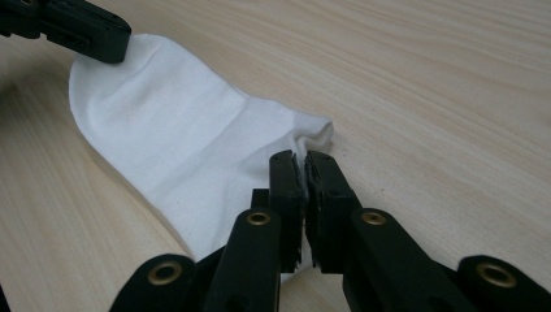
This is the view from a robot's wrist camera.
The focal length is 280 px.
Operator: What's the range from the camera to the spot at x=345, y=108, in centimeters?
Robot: Approximately 16.2cm.
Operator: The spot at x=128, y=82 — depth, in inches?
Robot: Approximately 7.0in.
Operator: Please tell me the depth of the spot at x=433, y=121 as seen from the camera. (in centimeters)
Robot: Approximately 14.8cm.
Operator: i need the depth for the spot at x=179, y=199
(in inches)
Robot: Approximately 5.5in.
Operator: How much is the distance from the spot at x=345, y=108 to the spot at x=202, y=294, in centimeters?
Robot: Approximately 12.9cm.
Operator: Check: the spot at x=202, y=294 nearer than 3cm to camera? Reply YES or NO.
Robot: NO.
